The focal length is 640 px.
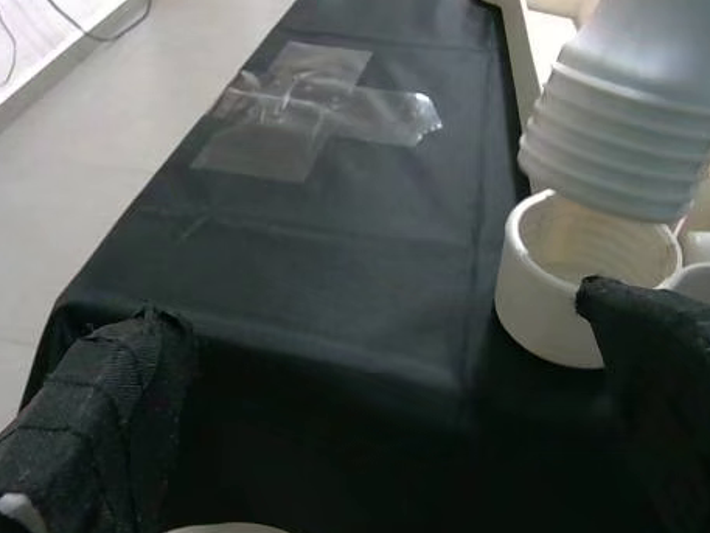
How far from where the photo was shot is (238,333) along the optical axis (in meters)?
0.20

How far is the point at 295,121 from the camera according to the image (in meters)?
0.30

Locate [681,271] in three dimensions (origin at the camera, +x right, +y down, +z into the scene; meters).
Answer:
(0.092, 0.001, 0.178)

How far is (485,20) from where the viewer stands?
39.5 cm

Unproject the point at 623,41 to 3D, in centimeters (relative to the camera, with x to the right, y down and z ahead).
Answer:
(6.5, -5.4, 15.1)

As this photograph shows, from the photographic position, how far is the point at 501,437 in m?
0.19

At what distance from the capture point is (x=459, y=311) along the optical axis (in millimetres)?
213

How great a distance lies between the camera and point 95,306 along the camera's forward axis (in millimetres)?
214

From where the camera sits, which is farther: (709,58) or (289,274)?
(289,274)

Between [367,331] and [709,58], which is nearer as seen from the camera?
[709,58]

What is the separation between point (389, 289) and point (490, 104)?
0.15 metres

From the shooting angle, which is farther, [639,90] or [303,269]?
[303,269]

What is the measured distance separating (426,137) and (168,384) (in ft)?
0.76

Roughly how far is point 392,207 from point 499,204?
46 mm

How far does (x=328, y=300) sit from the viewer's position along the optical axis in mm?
214

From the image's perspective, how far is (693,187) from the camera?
0.16 m

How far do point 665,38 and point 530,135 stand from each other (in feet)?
0.15

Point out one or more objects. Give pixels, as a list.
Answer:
- corner socket (542, 303)
